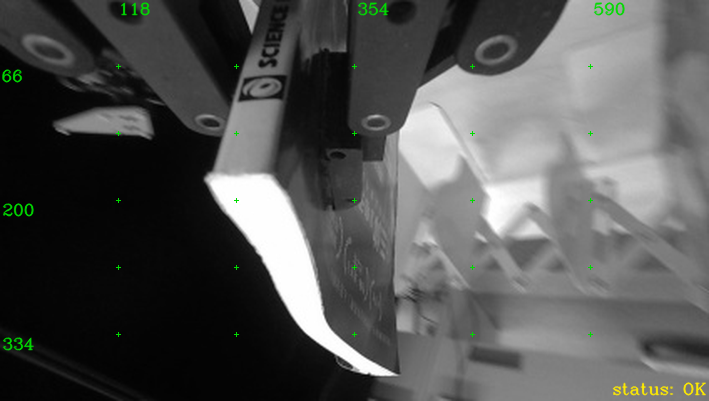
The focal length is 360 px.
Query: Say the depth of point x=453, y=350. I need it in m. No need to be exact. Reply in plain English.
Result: Along the camera's viewing axis, point x=453, y=350 is 1.6 meters out.
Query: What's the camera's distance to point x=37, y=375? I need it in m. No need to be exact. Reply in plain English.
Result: Looking through the camera, point x=37, y=375 is about 0.9 meters away.
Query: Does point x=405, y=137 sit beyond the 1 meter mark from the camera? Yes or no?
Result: no
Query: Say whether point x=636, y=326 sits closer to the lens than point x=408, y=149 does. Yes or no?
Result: no
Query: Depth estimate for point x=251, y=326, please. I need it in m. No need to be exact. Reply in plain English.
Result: Point x=251, y=326 has a depth from the camera of 1.5 meters.
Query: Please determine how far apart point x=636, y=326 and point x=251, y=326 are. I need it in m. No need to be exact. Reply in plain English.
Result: The segment joining point x=636, y=326 and point x=251, y=326 has a length of 1.7 meters.
